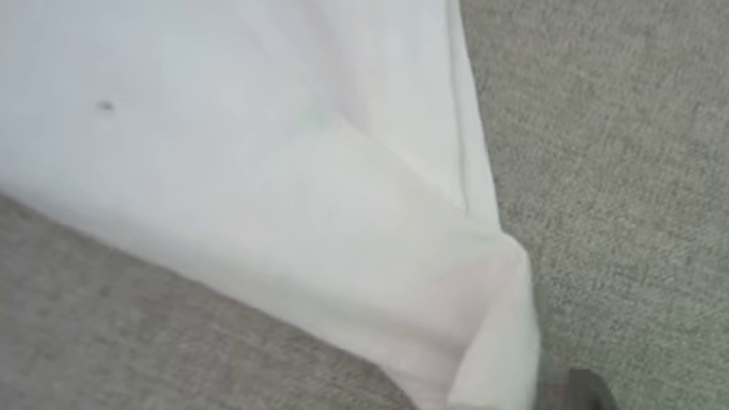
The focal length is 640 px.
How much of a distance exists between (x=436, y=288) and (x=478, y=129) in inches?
1.27

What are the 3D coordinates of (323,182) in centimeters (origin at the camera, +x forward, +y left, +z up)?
(9.9, 0.6, 0.3)

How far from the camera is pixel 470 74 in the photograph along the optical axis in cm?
11.4

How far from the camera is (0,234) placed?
12.0 cm

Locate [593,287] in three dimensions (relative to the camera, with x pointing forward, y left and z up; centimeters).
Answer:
(9.8, -3.7, -1.3)

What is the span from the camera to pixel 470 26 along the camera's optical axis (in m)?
0.125

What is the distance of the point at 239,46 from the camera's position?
109 millimetres

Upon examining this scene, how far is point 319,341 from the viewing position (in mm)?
101

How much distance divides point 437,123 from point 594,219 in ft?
0.101

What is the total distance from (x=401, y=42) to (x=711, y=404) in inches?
3.05

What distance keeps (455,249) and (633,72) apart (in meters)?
0.054

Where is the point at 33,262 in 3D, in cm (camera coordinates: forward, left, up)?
(11.5, 5.1, -1.0)

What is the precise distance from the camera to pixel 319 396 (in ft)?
0.325

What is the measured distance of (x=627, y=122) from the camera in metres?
0.111

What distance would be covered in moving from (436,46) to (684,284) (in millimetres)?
58

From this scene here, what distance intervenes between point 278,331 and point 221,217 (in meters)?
0.019

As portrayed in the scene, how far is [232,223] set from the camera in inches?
3.89

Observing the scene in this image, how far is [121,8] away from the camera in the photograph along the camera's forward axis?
0.111 metres
